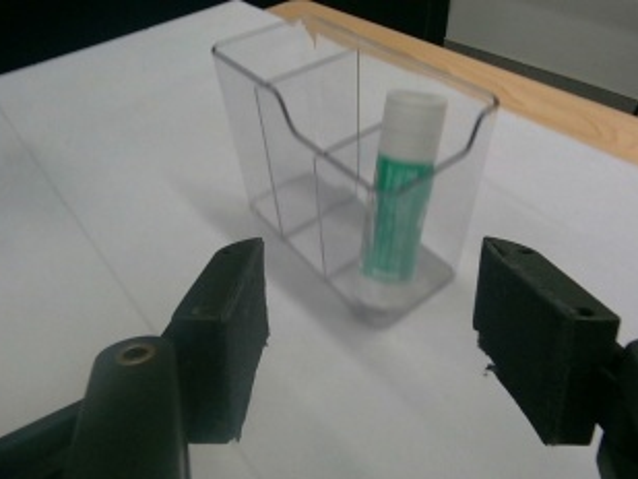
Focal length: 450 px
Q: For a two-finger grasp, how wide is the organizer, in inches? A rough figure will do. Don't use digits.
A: Five inches
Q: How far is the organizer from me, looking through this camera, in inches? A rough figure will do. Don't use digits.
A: Eight inches
